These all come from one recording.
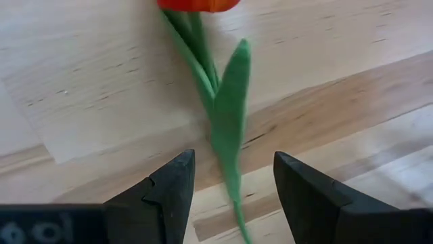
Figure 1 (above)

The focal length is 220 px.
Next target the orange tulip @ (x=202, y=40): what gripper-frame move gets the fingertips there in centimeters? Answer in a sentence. Relative to the jaws and in their own frame, the orange tulip @ (x=202, y=40) is 1.7 cm left, 5.7 cm up and 0.1 cm forward.
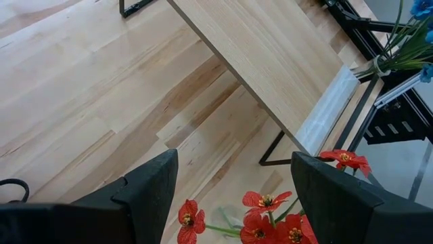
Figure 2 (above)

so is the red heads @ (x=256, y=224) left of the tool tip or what no
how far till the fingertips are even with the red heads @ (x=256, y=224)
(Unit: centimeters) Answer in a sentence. Only counting the approach direction, the red heads @ (x=256, y=224) is forward of the fingertip plane by 4.5 cm.
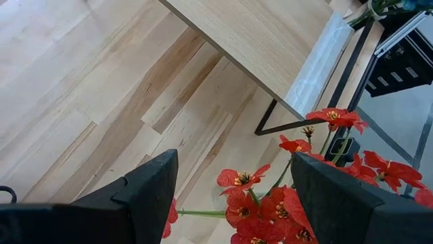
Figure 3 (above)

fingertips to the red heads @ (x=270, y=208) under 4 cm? no
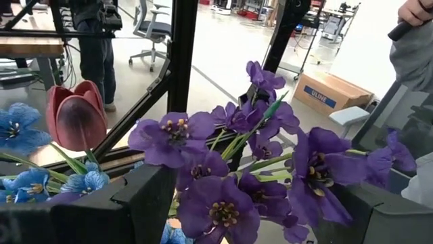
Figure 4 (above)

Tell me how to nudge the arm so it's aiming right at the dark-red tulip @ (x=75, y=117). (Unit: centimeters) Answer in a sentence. For the TCP to aim directly at the dark-red tulip @ (x=75, y=117), the required in-plane correction is 9.7 cm left and 1.4 cm up.
